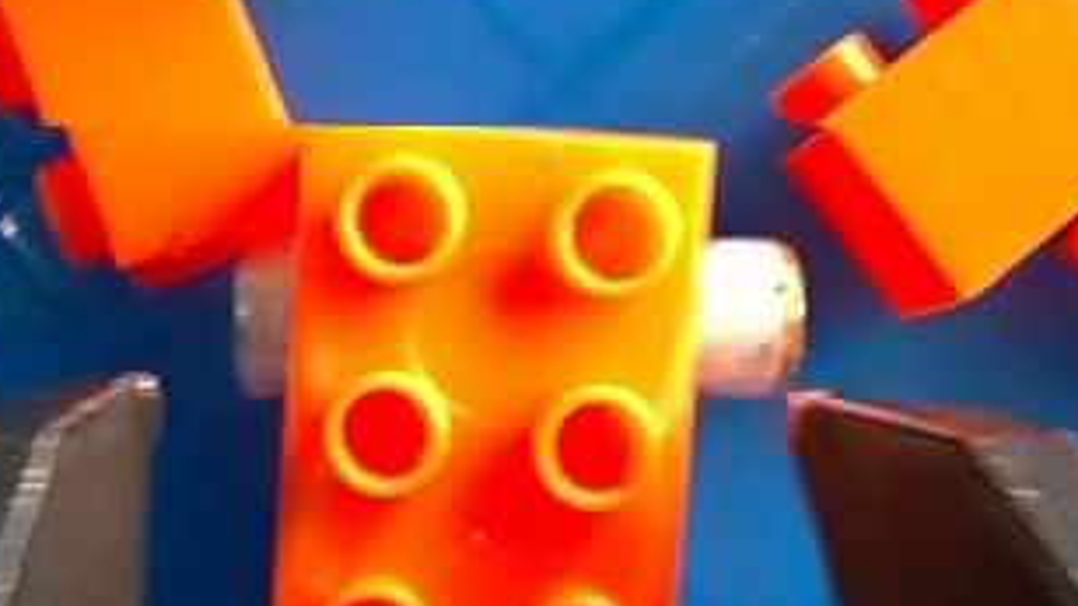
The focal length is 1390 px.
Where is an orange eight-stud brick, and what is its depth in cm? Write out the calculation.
Pixel: (488, 471)
Edge pixels: (280, 503), (682, 527)
Size in pixels = √((682 − 280)² + (527 − 503)²) = 403 px
Real size ≈ 3.1 cm
Depth = focal length × real size ÷ size in pixels = 1390 × 3.1 ÷ 403 = 10.7 cm
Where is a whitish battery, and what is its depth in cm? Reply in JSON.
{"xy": [761, 306], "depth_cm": 11.3}
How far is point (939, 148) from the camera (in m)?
0.118
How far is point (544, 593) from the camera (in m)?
0.105
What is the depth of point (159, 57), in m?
0.115
